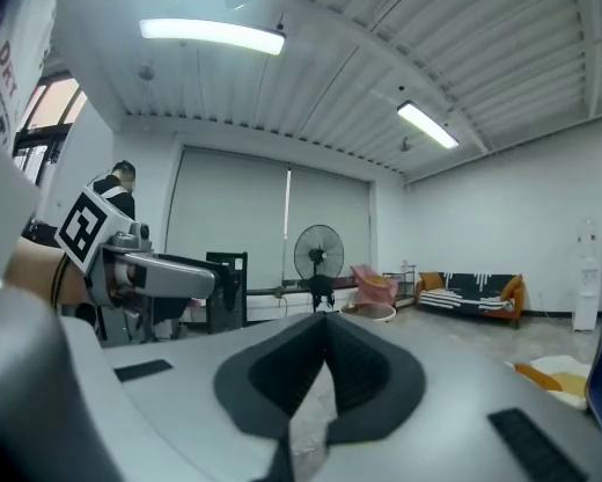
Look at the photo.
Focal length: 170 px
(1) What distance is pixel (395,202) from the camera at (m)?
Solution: Around 3.367 m
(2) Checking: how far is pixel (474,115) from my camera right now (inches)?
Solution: Around 50.5 in
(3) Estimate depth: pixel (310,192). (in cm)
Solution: Around 298.9 cm
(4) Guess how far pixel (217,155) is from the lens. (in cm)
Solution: Around 248.1 cm
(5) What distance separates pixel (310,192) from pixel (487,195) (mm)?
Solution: Around 3174 mm
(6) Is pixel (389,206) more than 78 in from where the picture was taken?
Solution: Yes
